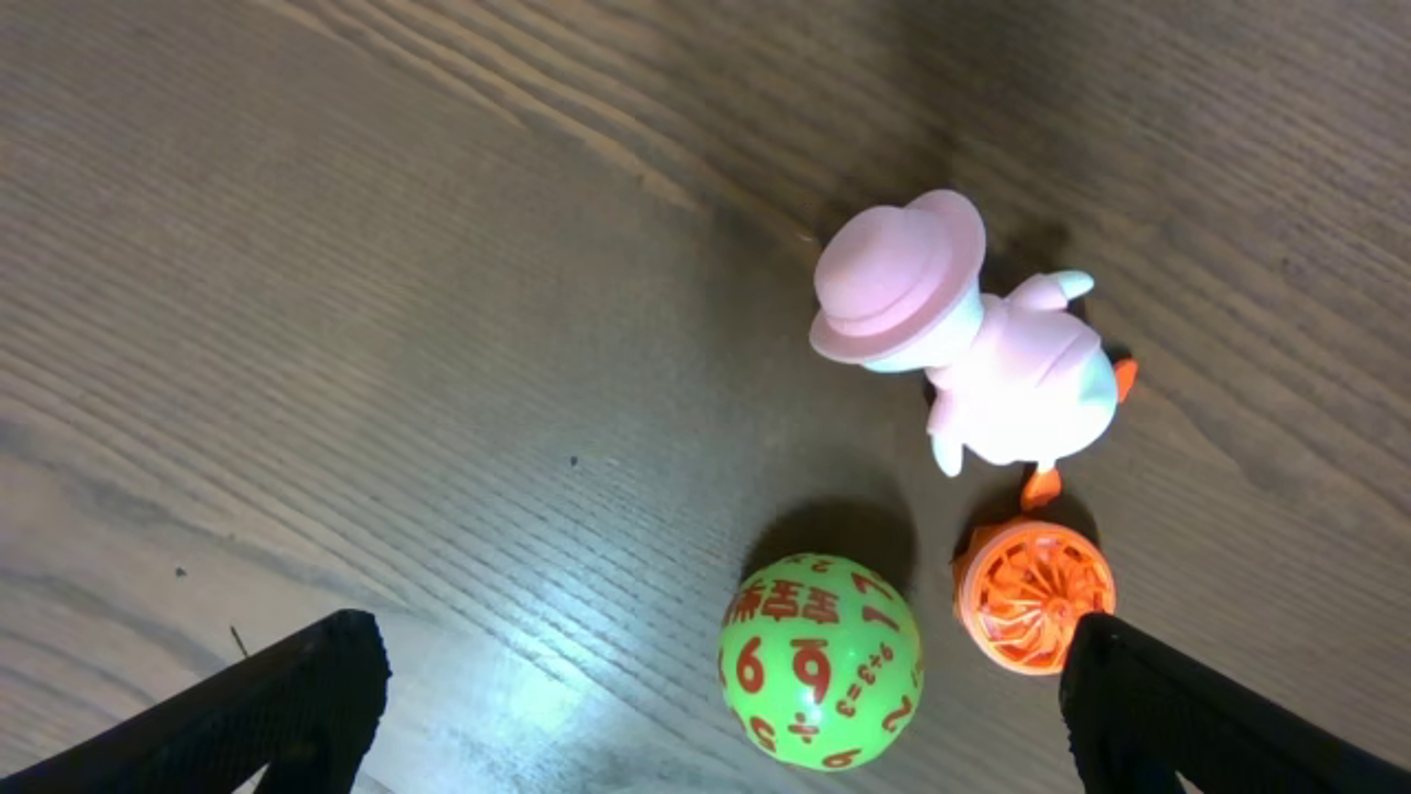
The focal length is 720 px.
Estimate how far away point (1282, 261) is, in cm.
26.4
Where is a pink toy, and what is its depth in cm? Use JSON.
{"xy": [1030, 384], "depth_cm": 22.2}
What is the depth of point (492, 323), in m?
0.27
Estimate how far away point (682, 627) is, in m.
0.27
